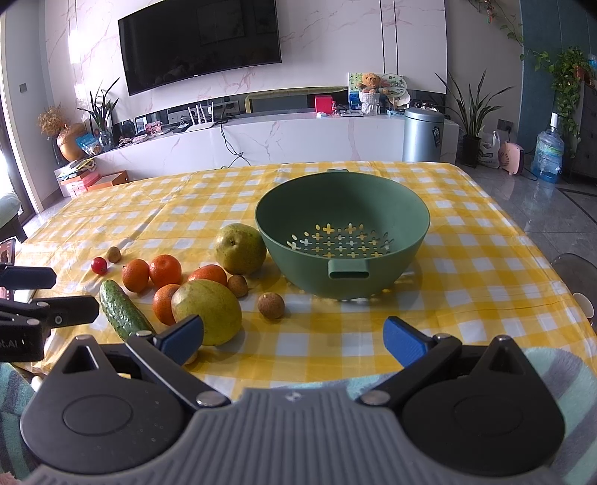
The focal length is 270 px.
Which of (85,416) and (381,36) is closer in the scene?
(85,416)

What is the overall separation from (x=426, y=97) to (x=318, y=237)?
1.91 metres

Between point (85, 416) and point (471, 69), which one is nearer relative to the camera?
point (85, 416)

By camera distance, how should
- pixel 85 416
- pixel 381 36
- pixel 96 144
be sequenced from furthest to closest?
pixel 96 144
pixel 381 36
pixel 85 416

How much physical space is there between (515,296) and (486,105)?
2157 mm

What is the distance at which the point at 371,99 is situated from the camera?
1612mm

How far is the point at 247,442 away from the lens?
1.68 inches

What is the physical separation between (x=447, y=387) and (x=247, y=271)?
0.28 meters

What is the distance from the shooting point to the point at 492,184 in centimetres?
144.0

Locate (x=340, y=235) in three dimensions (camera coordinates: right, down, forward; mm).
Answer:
(67, -23, 397)

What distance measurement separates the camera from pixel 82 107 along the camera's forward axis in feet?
5.55

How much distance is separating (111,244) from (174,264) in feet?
0.70

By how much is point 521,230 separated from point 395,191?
26.9cm

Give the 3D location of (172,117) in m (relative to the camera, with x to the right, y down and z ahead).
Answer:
(-0.953, -1.049, 1.868)

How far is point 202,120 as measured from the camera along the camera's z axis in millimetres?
1820

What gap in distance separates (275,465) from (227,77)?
6.972ft

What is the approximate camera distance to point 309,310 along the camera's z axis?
29.1cm

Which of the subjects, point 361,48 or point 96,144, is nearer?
point 361,48

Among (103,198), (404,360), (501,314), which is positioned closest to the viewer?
(404,360)

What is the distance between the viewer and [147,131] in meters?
1.92

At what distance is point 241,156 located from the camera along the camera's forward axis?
178.7 centimetres

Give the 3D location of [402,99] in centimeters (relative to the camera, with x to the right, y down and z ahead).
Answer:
(73.9, -104.2, 161.3)

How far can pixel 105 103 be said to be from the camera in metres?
1.70
